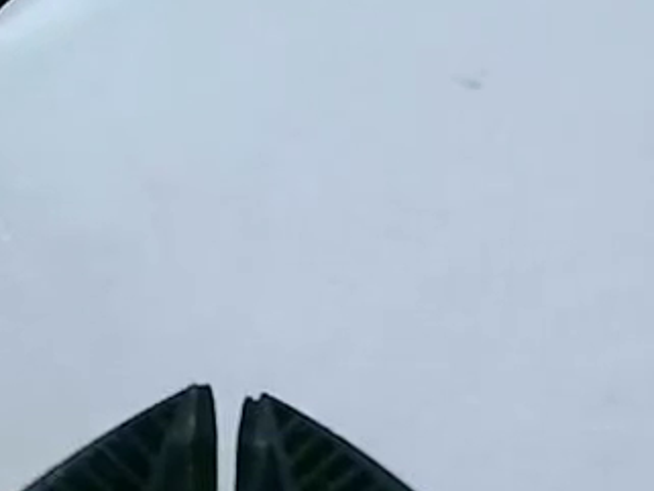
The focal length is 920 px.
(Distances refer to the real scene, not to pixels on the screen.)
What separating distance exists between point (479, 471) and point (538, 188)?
0.083 metres

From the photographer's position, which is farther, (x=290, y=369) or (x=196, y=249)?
(x=196, y=249)

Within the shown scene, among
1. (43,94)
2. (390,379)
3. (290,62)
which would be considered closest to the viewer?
(390,379)

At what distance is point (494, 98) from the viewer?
0.916ft

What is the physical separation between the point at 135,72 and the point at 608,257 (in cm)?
20.2

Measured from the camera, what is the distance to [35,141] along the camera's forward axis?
0.353m

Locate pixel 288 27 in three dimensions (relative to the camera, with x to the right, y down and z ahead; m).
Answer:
(-0.014, -0.078, 0.337)

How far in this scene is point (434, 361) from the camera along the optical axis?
23.2cm

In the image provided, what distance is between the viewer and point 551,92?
0.272m

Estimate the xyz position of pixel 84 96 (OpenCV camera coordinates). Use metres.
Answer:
(-0.095, -0.058, 0.359)

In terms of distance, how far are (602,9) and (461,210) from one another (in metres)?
0.080

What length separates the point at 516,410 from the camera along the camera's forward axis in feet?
0.708

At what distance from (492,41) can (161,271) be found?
4.92 inches

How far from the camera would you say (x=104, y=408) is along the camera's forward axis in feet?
0.855

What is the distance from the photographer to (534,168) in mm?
258

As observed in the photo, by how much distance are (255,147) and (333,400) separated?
0.339ft

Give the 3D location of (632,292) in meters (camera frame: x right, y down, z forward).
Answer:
(0.073, 0.011, 0.224)

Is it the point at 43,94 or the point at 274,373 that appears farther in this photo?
the point at 43,94

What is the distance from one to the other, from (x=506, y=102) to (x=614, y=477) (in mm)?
120

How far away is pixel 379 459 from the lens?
0.724ft

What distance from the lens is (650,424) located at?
203mm

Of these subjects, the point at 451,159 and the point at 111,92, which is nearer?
the point at 451,159

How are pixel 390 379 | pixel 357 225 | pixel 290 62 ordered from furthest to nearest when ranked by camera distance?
1. pixel 290 62
2. pixel 357 225
3. pixel 390 379
